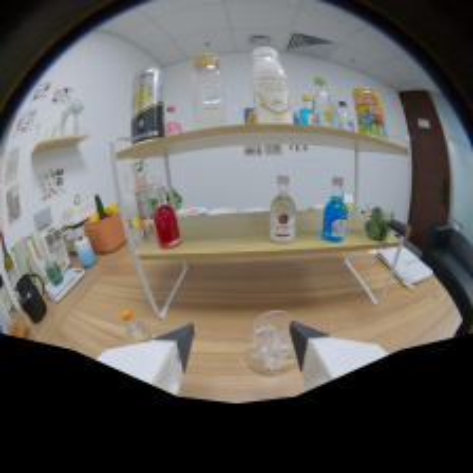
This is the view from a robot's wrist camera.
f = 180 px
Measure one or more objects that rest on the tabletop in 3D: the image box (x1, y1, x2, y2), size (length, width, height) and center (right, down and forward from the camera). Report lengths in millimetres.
small bottle with orange cap: [120, 308, 150, 342]; [32, 25, 100]; [-159, 165, 241] mm

